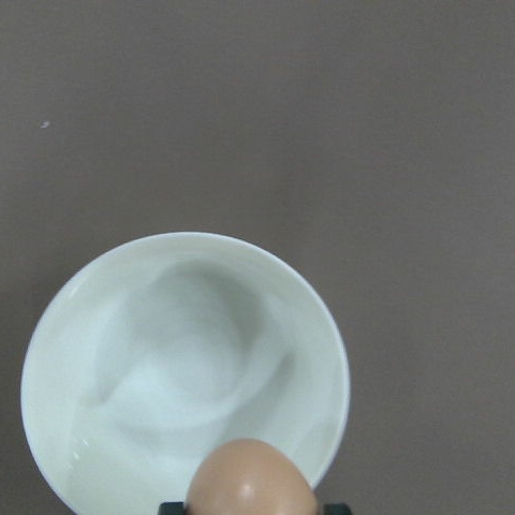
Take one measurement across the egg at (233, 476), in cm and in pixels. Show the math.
Real size ≈ 3.4 cm
Edge pixels: (193, 476), (303, 476)
Size in pixels = 303 - 193 = 110 px
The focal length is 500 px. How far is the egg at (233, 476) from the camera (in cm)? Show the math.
Depth = focal length · real size / size in pixels = 500 · 3.4 / 110 = 15.5 cm
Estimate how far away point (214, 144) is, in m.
0.244
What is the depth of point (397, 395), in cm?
24.9
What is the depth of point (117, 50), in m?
0.241
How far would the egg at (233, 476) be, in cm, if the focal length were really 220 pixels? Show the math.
Depth = focal length · real size / size in pixels = 220 · 3.4 / 110 = 6.8 cm
